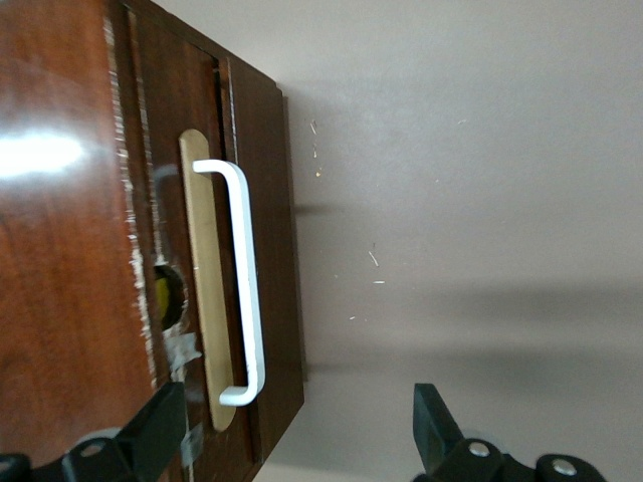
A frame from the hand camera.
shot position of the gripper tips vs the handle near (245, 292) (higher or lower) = lower
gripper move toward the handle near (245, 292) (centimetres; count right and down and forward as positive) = -4, -3, 8
